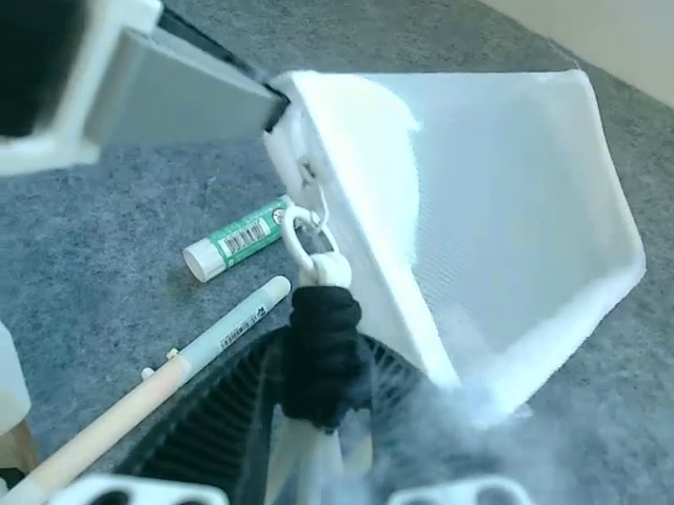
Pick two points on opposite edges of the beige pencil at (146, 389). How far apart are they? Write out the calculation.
True size ≈ 1.2 cm
Edge pixels: (140, 381), (159, 404)
Apparent size = √((159 - 140)² + (404 - 381)²) = 30 px
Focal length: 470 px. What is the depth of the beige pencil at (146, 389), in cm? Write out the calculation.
Depth = focal length × true size / apparent size = 470 × 1.2 / 30 = 18.8 cm
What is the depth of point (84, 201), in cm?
27.6
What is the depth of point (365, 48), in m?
0.440
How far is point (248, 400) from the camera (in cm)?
10.0
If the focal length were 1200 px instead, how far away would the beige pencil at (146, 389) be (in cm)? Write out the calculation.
Depth = focal length × true size / apparent size = 1200 × 1.2 / 30 = 48.0 cm
